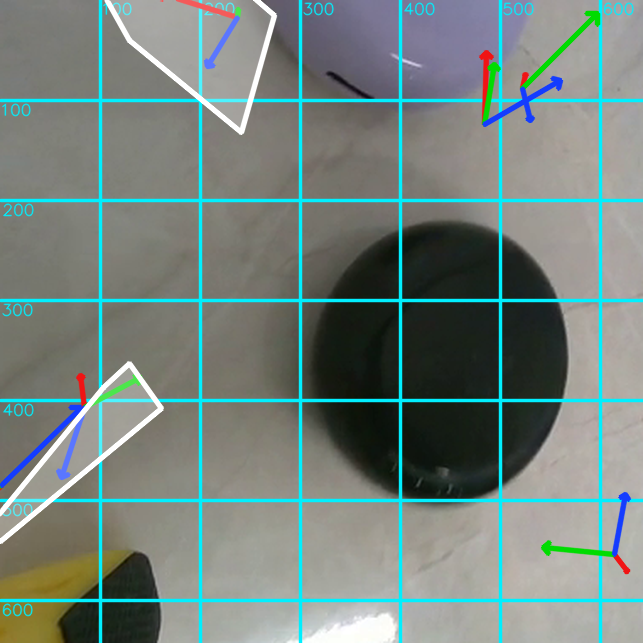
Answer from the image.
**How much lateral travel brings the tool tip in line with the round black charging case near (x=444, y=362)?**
0.7 centimetres to the right

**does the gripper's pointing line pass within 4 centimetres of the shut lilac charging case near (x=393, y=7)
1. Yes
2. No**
2. No

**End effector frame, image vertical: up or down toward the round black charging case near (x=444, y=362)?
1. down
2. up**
2. up

